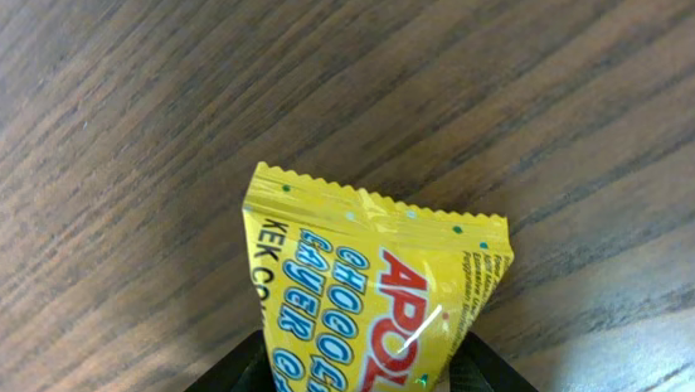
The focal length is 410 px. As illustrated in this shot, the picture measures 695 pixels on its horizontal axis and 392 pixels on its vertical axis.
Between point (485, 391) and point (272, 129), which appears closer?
point (485, 391)

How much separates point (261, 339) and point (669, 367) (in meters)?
0.089

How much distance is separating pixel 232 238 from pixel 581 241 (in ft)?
0.270

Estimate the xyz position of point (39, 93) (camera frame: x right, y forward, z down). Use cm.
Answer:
(-8.4, 11.4, -2.8)

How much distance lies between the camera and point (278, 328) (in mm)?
74

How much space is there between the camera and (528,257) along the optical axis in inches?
3.51

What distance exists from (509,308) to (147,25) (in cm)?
11.1

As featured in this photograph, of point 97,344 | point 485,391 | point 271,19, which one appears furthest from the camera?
point 97,344

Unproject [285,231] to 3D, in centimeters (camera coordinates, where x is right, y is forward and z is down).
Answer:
(-1.1, 7.4, 0.6)

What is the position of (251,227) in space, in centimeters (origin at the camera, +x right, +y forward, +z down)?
(-1.7, 7.4, 0.6)

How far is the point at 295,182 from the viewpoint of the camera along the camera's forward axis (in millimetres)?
79

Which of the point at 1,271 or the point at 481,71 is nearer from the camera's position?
the point at 481,71

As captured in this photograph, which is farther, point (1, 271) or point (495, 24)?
point (1, 271)

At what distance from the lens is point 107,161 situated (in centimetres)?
11.1

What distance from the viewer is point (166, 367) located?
11.5cm

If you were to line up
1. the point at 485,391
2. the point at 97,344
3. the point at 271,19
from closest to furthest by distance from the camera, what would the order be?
the point at 485,391
the point at 271,19
the point at 97,344

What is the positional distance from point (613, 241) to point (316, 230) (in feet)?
0.208

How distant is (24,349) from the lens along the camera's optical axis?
127 mm

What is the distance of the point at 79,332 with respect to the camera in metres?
0.121

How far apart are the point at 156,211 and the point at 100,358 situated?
50 millimetres

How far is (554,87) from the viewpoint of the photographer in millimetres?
84

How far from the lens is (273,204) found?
0.076 m

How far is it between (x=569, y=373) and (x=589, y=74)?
0.217 ft
